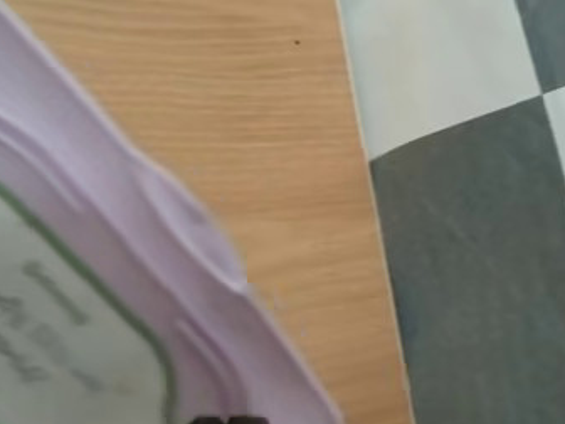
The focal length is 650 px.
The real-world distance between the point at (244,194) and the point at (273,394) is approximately 8.0 cm.
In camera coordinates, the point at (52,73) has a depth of 22.5 cm.
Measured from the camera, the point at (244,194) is 26.4 cm away.
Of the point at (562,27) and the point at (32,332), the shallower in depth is the point at (32,332).
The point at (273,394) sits 23.9 cm from the camera.
